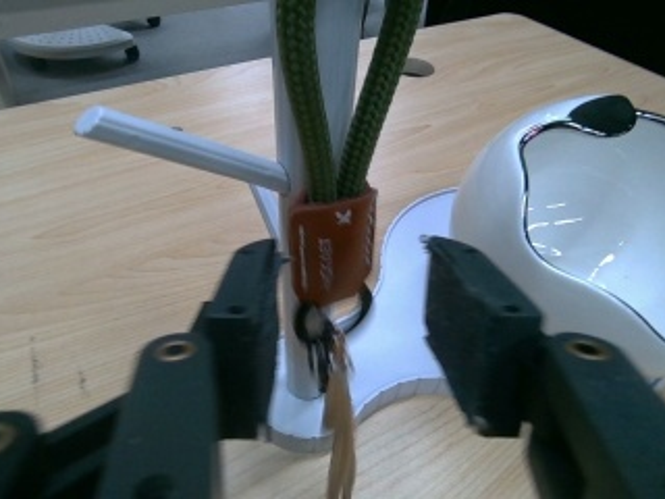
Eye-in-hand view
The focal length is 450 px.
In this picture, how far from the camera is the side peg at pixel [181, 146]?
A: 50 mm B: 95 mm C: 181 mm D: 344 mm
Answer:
B
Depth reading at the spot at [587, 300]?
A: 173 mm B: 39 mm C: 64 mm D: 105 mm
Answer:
A
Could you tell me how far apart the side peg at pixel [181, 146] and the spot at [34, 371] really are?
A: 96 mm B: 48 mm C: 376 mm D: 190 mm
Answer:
D
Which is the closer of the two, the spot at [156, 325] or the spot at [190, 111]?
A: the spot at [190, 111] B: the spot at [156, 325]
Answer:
B
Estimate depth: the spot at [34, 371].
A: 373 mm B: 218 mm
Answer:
B
